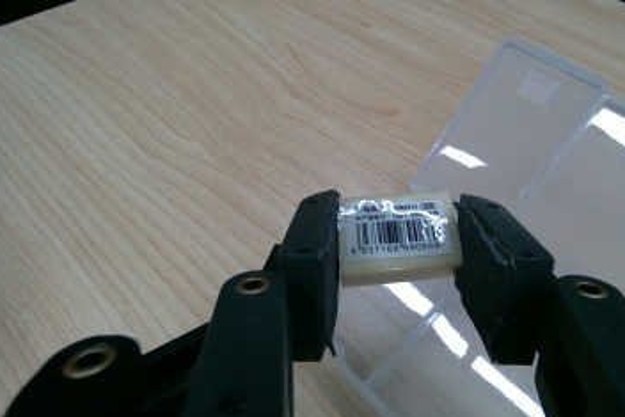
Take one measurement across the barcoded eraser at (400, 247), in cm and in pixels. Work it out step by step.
Physical size ≈ 2.3 cm
Edge pixels: (397, 196), (402, 281)
Apparent size = √((402 - 397)² + (281 - 196)²) = 85 px
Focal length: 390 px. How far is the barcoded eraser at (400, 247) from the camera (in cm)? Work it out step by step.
Distance = focal length · physical size / apparent size = 390 · 2.3 / 85 = 10.6 cm
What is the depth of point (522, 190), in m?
0.157
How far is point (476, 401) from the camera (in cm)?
14.0
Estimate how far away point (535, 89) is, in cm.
14.6
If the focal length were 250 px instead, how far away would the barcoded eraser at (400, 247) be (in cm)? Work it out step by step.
Distance = focal length · physical size / apparent size = 250 · 2.3 / 85 = 6.8 cm
